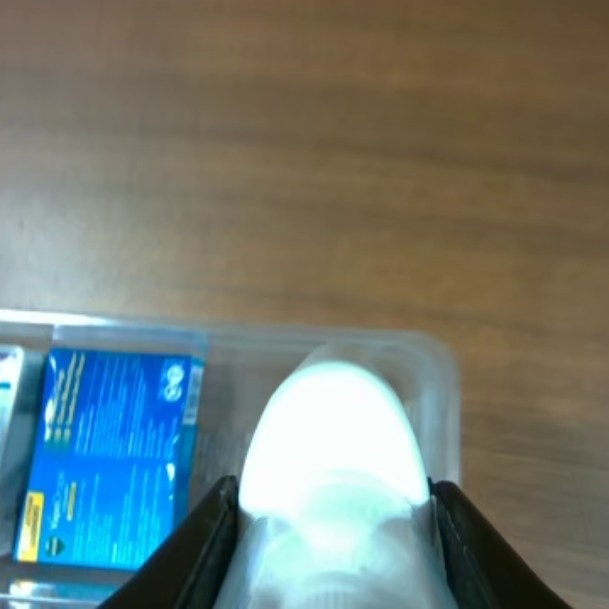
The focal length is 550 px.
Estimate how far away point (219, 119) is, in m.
0.37
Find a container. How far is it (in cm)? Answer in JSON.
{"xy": [254, 354], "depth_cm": 33.2}
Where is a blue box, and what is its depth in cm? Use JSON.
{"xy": [114, 445], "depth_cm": 28.9}
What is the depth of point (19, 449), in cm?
29.3
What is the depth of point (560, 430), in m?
0.32
